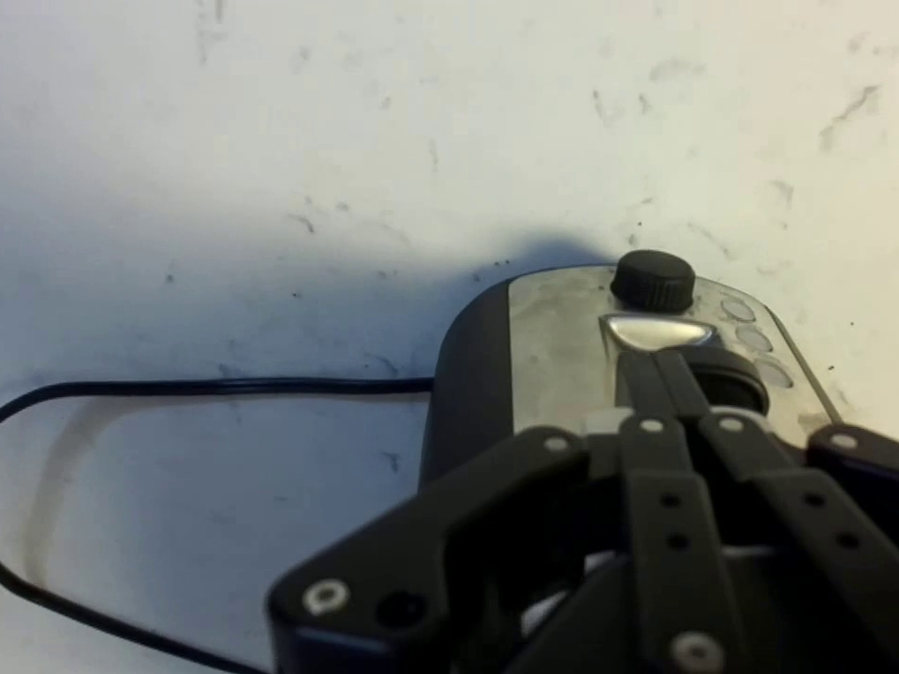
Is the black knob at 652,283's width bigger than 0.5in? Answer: yes
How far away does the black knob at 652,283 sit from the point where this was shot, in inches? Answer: approx. 8.9in
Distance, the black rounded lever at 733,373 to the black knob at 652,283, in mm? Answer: approx. 44mm
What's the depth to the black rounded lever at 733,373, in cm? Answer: approx. 20.0cm
